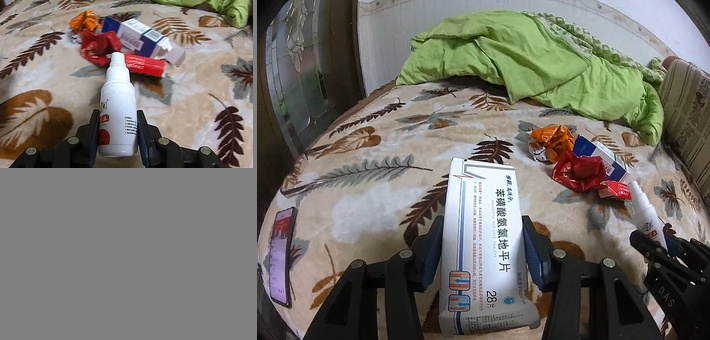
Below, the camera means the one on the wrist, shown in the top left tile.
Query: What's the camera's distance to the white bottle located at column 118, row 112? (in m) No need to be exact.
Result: 0.10 metres
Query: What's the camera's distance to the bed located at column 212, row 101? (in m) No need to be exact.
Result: 0.18 metres
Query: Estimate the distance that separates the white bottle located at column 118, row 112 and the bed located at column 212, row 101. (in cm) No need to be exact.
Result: 17 centimetres
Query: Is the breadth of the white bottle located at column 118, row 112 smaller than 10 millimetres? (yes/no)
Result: no
